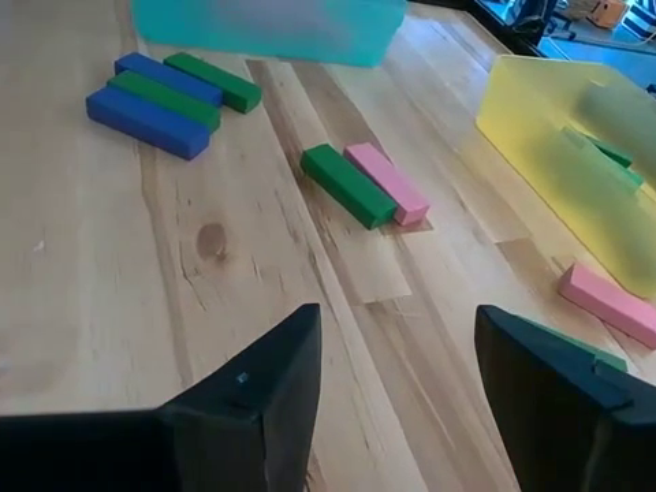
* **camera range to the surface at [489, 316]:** 10 cm.
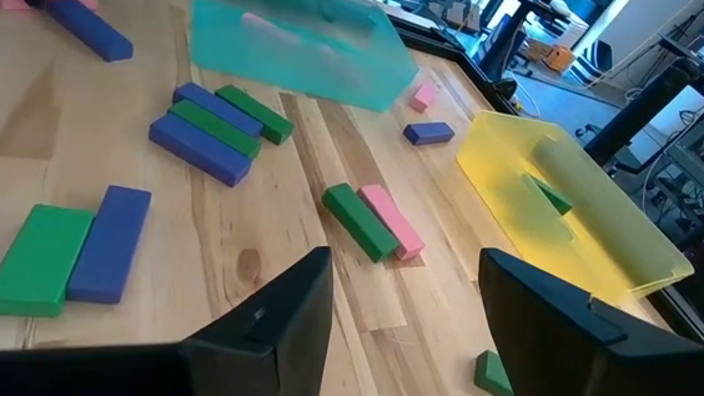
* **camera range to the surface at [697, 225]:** 247 cm.
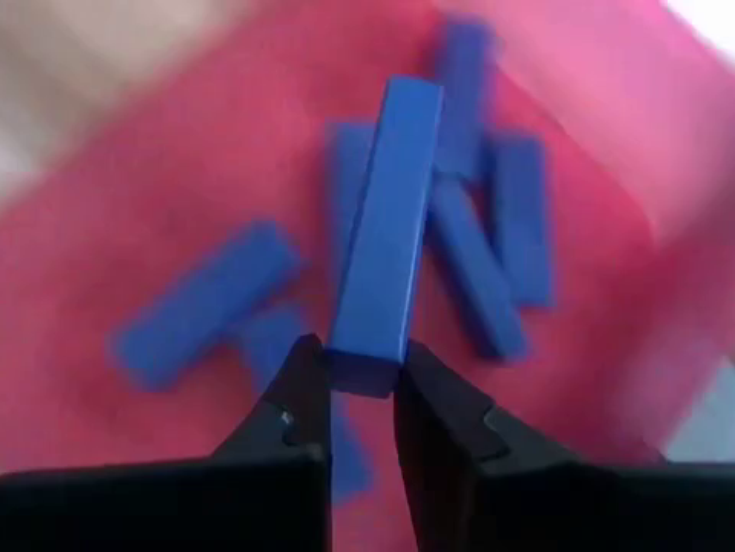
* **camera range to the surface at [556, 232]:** 24 cm.
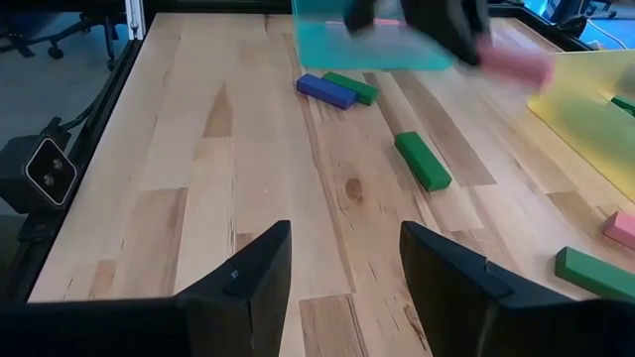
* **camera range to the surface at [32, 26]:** 219 cm.
